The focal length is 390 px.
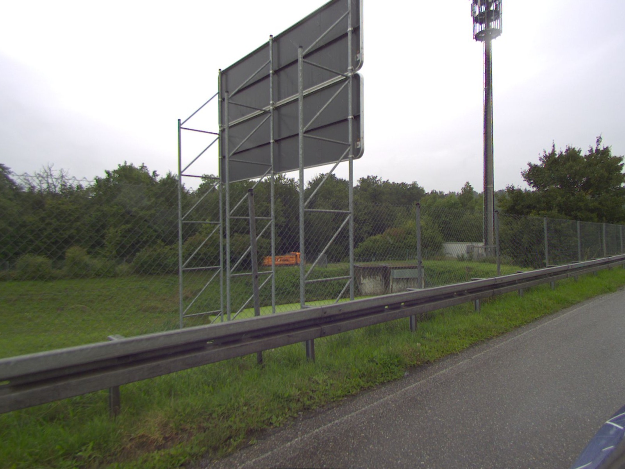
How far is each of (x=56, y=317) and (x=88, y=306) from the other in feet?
8.69

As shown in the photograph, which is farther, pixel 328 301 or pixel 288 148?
pixel 328 301

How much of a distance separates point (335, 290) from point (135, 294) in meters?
21.6

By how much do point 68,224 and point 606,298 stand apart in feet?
189

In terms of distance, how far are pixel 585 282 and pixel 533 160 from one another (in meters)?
17.8

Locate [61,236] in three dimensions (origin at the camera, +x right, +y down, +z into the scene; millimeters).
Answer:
(-32678, 203, 49968)

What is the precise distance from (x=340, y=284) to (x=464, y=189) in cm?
4407

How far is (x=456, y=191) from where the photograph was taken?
78678 millimetres

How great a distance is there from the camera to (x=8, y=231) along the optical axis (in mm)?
47149

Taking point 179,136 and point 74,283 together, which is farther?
point 74,283

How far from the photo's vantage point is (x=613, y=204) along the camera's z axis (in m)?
22.0

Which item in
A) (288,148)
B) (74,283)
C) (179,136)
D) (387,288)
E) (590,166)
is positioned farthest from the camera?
(387,288)

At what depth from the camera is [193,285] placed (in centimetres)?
4003

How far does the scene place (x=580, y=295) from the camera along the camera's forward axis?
8853 mm

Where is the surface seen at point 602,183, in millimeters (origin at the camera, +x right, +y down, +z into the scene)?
(16921, -2851, 22871)

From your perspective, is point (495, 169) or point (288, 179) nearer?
point (495, 169)

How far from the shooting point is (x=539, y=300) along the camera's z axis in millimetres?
7875

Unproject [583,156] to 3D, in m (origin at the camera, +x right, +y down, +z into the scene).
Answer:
(16.58, -4.56, 23.97)

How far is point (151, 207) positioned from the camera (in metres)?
56.2

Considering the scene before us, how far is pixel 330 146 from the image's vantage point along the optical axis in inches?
253

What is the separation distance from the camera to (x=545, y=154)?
2487 centimetres

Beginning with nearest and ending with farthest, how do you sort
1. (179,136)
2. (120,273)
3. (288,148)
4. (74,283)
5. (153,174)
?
(288,148) → (179,136) → (74,283) → (120,273) → (153,174)

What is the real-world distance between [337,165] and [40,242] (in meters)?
56.5
